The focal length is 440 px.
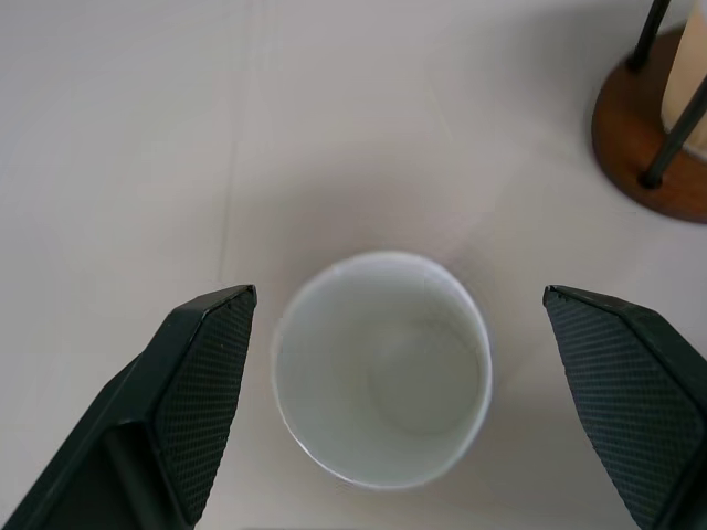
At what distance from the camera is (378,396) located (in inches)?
7.75

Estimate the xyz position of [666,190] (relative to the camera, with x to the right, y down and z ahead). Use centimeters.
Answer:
(14.1, -3.4, 19.4)

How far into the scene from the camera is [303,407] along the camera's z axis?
14.1cm

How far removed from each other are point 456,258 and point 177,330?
167mm

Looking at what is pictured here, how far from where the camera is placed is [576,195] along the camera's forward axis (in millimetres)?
210

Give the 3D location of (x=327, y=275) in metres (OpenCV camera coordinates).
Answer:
(-0.009, 0.003, 0.149)

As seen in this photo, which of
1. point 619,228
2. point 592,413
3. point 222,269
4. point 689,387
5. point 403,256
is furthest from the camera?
point 222,269

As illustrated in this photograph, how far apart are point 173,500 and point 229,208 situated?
23.5cm

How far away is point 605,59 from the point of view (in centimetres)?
22.1

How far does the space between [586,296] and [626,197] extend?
144 millimetres

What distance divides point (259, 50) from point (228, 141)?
0.236ft

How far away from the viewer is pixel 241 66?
309mm

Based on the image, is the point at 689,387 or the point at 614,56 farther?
the point at 614,56

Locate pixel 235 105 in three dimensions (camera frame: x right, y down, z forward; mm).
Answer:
(-82, -112, 301)

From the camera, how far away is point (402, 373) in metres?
0.199

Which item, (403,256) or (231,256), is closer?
(403,256)

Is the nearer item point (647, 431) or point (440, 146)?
point (647, 431)

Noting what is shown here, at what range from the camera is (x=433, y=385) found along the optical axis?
0.623ft

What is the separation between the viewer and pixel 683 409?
0.061 metres

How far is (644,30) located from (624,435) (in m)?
0.209

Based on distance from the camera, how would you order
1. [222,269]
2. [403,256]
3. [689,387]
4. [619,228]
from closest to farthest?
1. [689,387]
2. [403,256]
3. [619,228]
4. [222,269]

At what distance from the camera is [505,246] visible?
0.696 ft

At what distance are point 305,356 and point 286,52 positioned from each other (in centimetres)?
23.1
